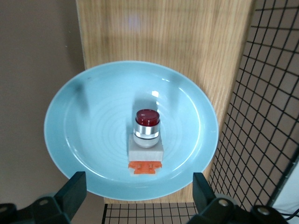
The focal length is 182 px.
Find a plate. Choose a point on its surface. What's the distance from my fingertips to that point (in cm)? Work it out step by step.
Where the fingertips would meet: pixel (139, 182), depth ≈ 16.4 cm
Plate: pixel (89, 135), depth ≈ 20.8 cm
Ahead = object depth - fingertip depth = 20.8 - 16.4 = 4.4 cm
Right of the fingertips ≈ -6.1 cm
Down from the fingertips ≈ -3.7 cm
Straight-line distance = √(ahead² + right² + down²) = √(4.4² + (-6.1)² + (-3.7)²) = 8.4 cm
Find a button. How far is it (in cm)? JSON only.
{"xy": [147, 135], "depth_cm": 17.8}
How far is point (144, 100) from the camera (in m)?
0.19
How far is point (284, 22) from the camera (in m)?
0.14
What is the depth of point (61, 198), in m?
0.11
